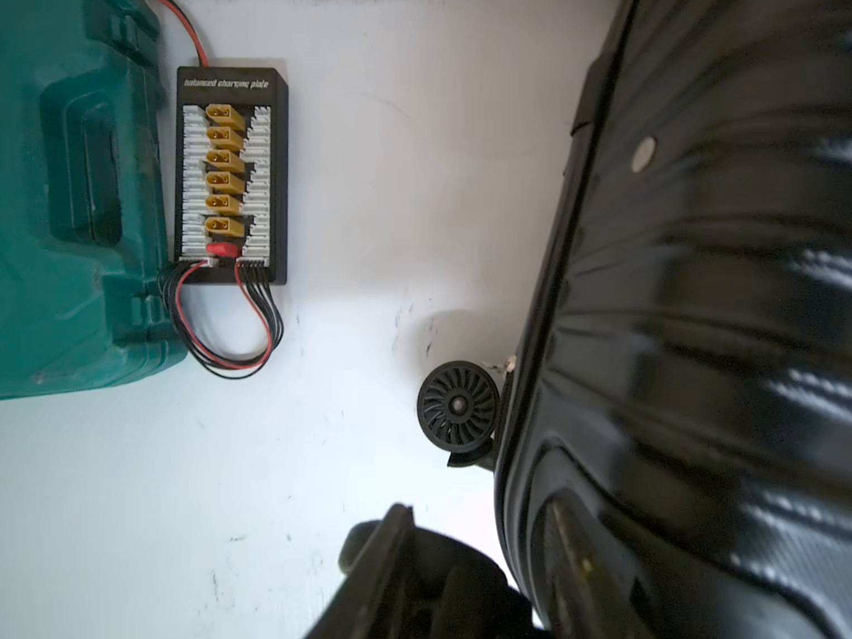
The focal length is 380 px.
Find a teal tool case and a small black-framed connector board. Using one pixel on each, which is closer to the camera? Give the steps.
Teal tool case: pixel (55, 222), depth ~ 21.5 cm
Small black-framed connector board: pixel (231, 100), depth ~ 25.2 cm
Depths: 21.5 < 25.2
Answer: teal tool case
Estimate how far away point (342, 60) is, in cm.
27.3
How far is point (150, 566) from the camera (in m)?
0.259
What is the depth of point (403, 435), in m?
0.268
